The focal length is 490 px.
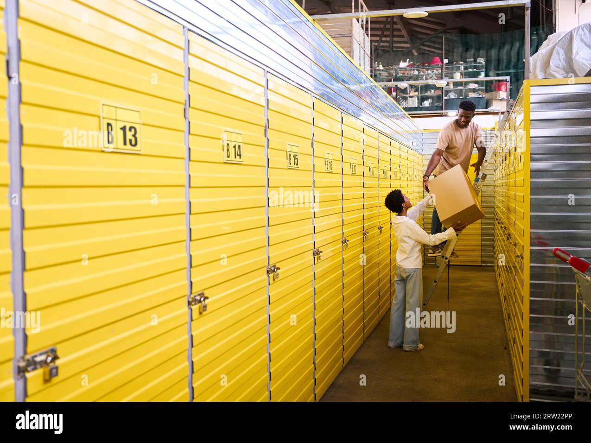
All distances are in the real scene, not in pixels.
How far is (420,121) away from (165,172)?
38.6 feet

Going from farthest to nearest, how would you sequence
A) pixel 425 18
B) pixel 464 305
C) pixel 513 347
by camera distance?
pixel 425 18 > pixel 464 305 > pixel 513 347

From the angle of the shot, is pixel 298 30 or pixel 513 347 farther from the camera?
pixel 513 347

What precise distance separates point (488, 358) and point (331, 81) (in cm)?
353

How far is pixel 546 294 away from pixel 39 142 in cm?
353

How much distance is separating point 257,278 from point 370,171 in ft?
12.0

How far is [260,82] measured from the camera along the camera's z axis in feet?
10.3

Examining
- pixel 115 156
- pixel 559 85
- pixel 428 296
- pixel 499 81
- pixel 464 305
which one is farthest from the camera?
pixel 499 81

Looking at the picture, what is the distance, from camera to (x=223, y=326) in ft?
8.67

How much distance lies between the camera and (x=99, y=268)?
5.74 feet

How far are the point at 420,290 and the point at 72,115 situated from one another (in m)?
5.02

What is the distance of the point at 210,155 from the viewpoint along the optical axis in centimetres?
250

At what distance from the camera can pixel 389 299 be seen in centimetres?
791

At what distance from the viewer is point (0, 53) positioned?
1.38m

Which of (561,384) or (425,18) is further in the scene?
(425,18)

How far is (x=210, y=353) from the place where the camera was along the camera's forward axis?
251 centimetres

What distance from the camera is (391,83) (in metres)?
10.1

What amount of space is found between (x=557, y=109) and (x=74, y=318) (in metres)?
3.50

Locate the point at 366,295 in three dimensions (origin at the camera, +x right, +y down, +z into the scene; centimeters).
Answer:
(91, 94, 629)

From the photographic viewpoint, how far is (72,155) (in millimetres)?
1608

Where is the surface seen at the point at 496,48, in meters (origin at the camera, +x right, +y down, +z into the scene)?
(7.76, -6.68, 19.10)

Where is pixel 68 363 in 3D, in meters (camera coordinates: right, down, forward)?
(-0.74, 0.47, 1.62)

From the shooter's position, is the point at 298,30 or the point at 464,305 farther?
the point at 464,305
